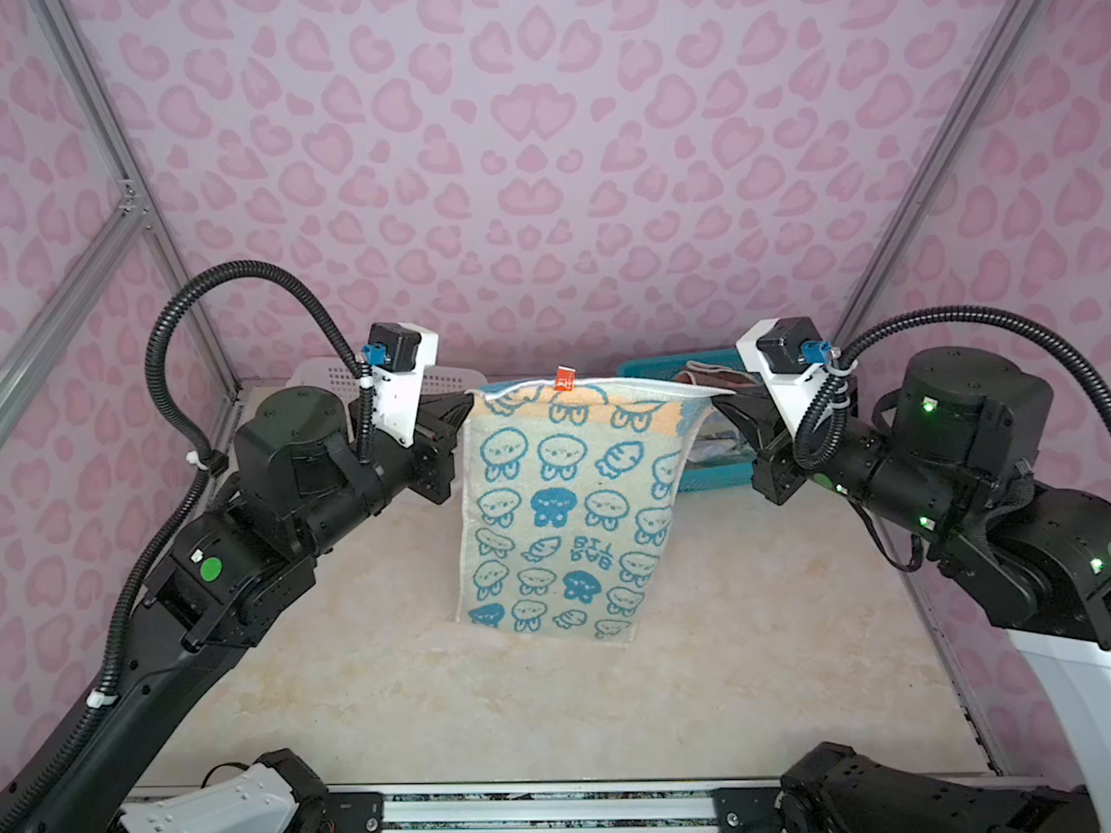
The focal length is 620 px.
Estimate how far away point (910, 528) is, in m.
0.42
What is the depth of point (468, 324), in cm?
116.5
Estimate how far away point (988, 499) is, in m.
0.37
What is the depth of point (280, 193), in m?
0.97
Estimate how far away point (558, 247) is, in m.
1.05
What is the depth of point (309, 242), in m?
1.04
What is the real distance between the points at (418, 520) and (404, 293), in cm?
40.6
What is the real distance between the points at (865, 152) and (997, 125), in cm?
15.4
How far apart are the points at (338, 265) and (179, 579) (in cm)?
77.3
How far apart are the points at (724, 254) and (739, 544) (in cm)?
48.9
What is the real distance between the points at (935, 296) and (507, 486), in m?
0.78
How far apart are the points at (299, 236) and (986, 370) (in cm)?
94.8
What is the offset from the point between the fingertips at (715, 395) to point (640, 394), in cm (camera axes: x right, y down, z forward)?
-7.2, 0.0, -1.6
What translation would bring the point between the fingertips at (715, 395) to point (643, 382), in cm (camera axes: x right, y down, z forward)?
-7.1, -1.0, -2.5
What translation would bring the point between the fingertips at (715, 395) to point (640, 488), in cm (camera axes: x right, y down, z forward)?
-5.0, 9.1, 7.7
